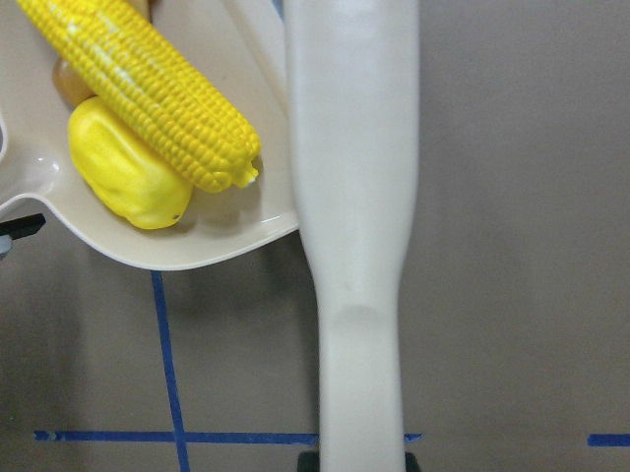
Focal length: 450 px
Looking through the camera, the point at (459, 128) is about 33cm away.
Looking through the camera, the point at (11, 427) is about 45cm away.
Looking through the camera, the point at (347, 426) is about 15cm away.
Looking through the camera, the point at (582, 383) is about 34cm away.
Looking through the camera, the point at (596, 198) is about 32cm away.
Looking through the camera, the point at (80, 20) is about 26cm away.
